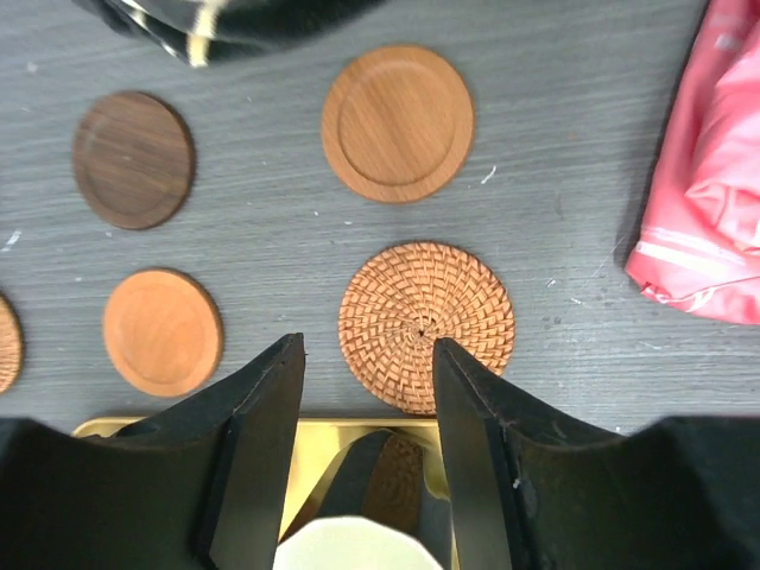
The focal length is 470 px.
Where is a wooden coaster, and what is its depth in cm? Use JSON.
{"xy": [397, 113], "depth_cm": 26.9}
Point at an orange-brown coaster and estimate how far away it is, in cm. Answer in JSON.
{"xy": [418, 293], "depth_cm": 28.3}
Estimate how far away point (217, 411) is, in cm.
8.4
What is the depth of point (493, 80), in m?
0.262
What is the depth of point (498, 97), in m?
0.263
